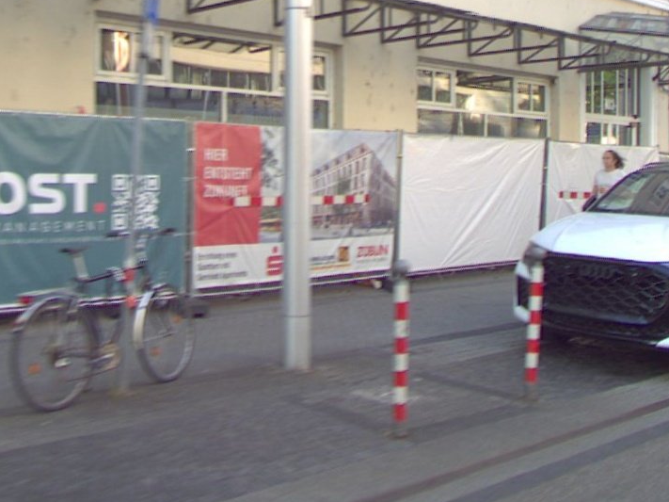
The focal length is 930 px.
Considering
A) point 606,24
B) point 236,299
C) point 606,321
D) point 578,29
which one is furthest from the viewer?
point 606,24

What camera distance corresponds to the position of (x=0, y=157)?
27.1ft

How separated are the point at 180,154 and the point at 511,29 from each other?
25.2 ft

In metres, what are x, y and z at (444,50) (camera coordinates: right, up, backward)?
(1.61, 2.90, -14.13)

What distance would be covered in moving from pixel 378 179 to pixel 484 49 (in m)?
3.64

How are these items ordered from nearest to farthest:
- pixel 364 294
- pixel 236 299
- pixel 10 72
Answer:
pixel 10 72
pixel 236 299
pixel 364 294

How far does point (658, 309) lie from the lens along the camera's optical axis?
7962 mm

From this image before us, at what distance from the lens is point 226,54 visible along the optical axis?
13807mm

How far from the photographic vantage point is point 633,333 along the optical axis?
8032 mm

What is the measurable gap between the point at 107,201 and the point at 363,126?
3.86 m

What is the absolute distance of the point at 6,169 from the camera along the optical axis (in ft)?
27.3

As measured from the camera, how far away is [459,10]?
13.2 metres

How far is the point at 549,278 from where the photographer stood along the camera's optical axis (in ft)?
23.2

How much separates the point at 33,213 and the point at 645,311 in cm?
538

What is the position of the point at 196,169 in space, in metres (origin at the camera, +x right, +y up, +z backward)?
(-1.47, 0.83, -9.76)

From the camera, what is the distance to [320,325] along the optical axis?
9324 mm

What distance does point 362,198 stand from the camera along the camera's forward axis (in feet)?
38.9

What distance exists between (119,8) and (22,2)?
1.11 metres

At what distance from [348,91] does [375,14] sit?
1.18 meters

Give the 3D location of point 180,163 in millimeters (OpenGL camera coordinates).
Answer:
(-1627, 885, -9656)

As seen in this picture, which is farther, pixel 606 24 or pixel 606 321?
pixel 606 24

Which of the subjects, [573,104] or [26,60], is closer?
[26,60]

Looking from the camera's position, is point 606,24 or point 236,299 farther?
point 606,24
